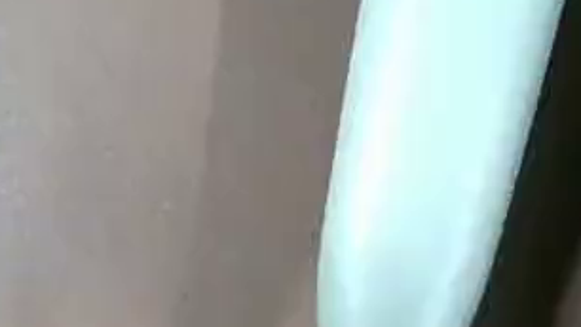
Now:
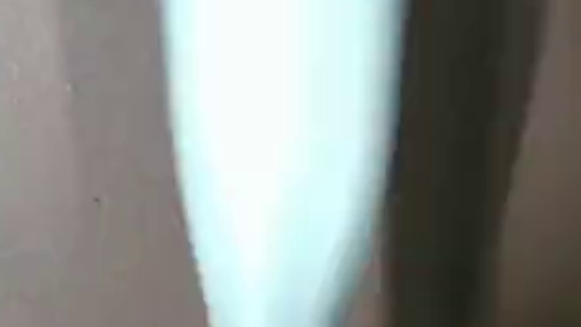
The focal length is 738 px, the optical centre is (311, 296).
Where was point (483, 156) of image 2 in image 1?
[509, 261]
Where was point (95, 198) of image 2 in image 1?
[186, 295]
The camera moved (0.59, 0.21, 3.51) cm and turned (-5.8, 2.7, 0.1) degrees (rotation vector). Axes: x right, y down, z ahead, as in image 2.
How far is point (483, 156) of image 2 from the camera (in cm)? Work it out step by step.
Match in image 1: (509, 261)
Lens distortion: small
Corrected for the turn = (509, 261) rotated by (5.8, -2.7, -0.1) degrees = (474, 186)
Shift in y = 186 - 156 = 30 px
Pixels from centre = 186 - 296 = -110 px
Depth = (focal length * move down - pixels from centre * move ahead) / shift = (738 * 0.21 - (-110) * 3.51) / 30 = (154.98 - (-386.1)) / 30 = 541.08 / 30 = 18.0 cm
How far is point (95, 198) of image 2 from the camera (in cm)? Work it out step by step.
Match in image 1: (186, 295)
Lens distortion: small
Corrected for the turn = (186, 295) rotated by (5.8, -2.7, -0.1) degrees = (149, 220)
Shift in x = 149 - 95 = 54 px
Pixels from centre = 149 - 311 = -162 px
Depth = (focal length * move right - pixels from centre * move ahead) / shift = (738 * 0.59 - (-162) * 3.51) / 54 = (435.42 - (-568.62)) / 54 = 1004.04 / 54 = 18.6 cm
